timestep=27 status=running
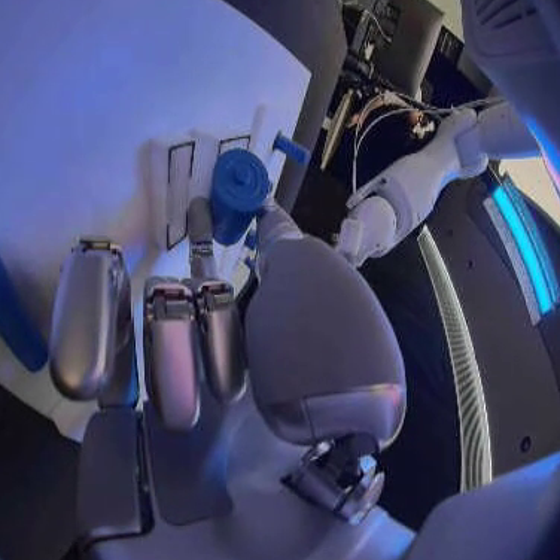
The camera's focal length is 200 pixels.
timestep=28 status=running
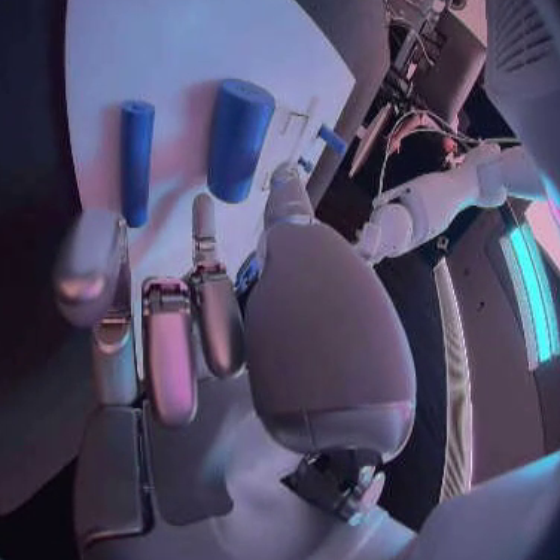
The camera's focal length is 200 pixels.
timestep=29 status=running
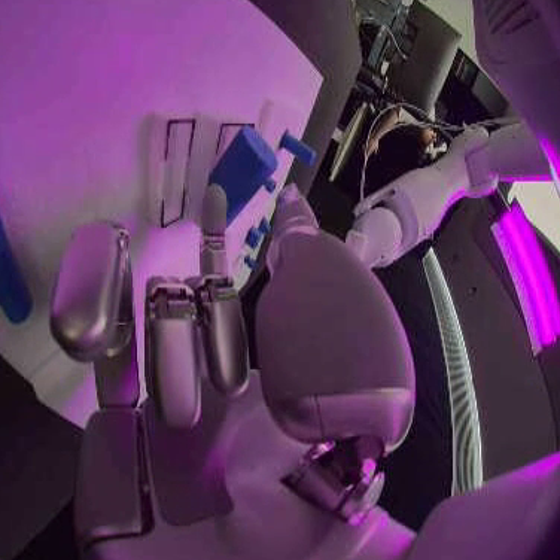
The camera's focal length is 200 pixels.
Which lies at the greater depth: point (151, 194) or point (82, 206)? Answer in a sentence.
Point (151, 194) is deeper.
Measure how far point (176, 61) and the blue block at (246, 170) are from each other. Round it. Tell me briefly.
Roughly 7 cm.
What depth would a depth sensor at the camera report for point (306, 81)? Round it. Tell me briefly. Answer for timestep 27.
Looks like 24 cm.
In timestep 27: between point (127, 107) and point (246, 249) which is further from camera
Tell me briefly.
Point (246, 249).
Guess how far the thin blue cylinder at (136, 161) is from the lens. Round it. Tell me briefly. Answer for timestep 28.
Somewhere near 6 cm.
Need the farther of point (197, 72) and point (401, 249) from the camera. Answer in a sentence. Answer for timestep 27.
Point (401, 249) is farther.
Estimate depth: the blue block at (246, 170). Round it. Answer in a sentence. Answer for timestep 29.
It's 11 cm away.
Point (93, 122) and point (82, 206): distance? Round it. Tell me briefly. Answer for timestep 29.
Around 3 cm.
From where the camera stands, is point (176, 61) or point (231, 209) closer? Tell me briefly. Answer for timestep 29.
point (176, 61)
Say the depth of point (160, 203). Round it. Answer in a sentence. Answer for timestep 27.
The camera is 10 cm from point (160, 203).
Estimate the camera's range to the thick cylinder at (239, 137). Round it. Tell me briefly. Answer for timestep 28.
Around 10 cm.
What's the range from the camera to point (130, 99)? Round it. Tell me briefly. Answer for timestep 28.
Estimated at 6 cm.
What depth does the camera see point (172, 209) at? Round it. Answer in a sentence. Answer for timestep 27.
The depth is 10 cm.
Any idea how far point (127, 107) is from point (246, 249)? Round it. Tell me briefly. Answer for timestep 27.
Around 27 cm.
